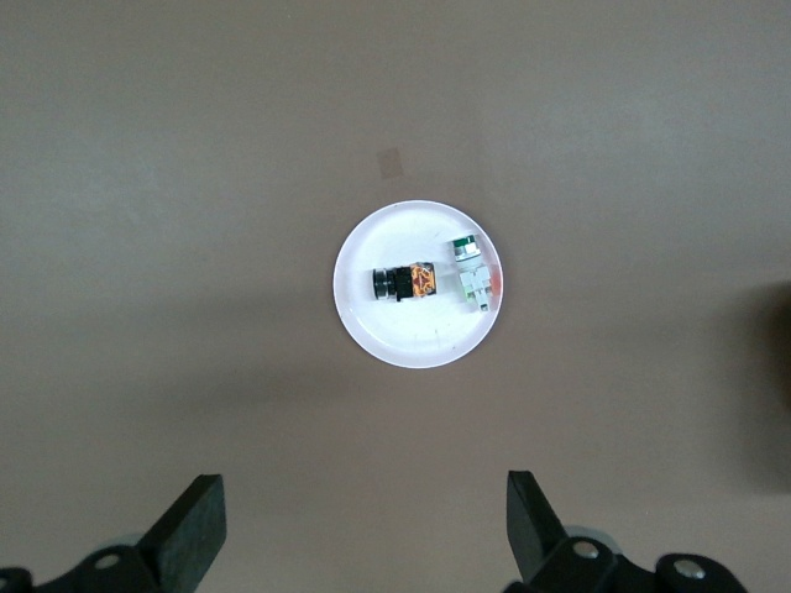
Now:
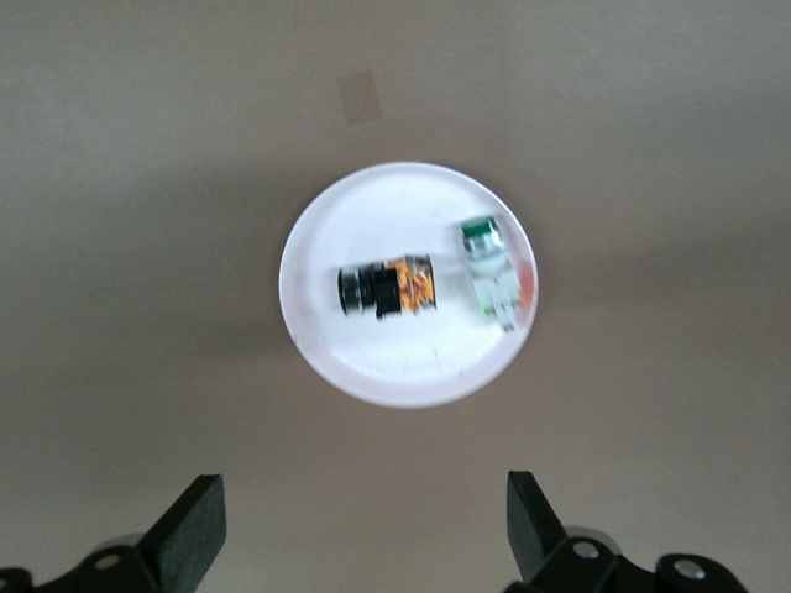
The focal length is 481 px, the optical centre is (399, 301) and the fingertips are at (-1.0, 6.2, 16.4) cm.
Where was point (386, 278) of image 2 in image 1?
[404, 272]
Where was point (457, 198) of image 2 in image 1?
[451, 224]
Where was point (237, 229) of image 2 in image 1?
[308, 243]
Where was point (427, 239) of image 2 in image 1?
[430, 251]
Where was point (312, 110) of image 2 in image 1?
[360, 170]
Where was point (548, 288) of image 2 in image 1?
[510, 286]
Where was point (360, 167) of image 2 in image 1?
[389, 203]
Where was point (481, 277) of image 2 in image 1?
[465, 271]
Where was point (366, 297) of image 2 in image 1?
[390, 286]
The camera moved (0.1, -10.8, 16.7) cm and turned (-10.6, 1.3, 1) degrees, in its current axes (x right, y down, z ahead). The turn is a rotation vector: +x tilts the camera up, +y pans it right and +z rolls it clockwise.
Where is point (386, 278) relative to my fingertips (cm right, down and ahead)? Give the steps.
Same point in image 1: (404, 272)
Lens distortion: small
Corrected for the turn = (404, 272) rotated by (10.6, -1.3, -1) degrees = (392, 181)
Disparity in y = 181 − 278 = -97 px
Pixels from centre = 181 − 301 = -120 px
Depth = (focal length × move down − pixels from centre × move ahead) ÷ disparity = (481 × (-10.8) − (-120) × 16.7) ÷ (-97) = (-5194.8 − (-2004)) ÷ (-97) = -3190.8 ÷ (-97) = 32.9 cm
Right of the camera = (x − centre x) × depth ÷ focal length = (386 − 399) × 32.9 ÷ 481 = -0.9 cm
Down from the camera = (y − centre y) × depth ÷ focal length = (278 − 301) × 32.9 ÷ 481 = -1.6 cm
From the fingertips = (right, down, depth) − fingertips = (-0.9, -1.6, 32.9) − (-1.0, 6.2, 16.4) = (0.1, -7.8, 16.5) cm
Is that point where the fingertips would close? no
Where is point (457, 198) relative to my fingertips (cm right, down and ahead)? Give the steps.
Same point in image 1: (451, 224)
Lens distortion: small
Corrected for the turn = (451, 224) rotated by (10.6, -1.3, -1) degrees = (440, 128)
Disparity in y = 128 − 198 = -70 px
Pixels from centre = 128 − 301 = -173 px
Depth = (focal length × move down − pixels from centre × move ahead) ÷ disparity = (481 × (-10.8) − (-173) × 16.7) ÷ (-70) = (-5194.8 − (-2889.1)) ÷ (-70) = -2305.7 ÷ (-70) = 32.9 cm
Right of the camera = (x − centre x) × depth ÷ focal length = (457 − 399) × 32.9 ÷ 481 = 4.0 cm
Down from the camera = (y − centre y) × depth ÷ focal length = (198 − 301) × 32.9 ÷ 481 = -7.0 cm
From the fingertips = (right, down, depth) − fingertips = (4.0, -7.0, 32.9) − (-1.0, 6.2, 16.4) = (5.0, -13.2, 16.5) cm
Is that point where the fingertips would close? no
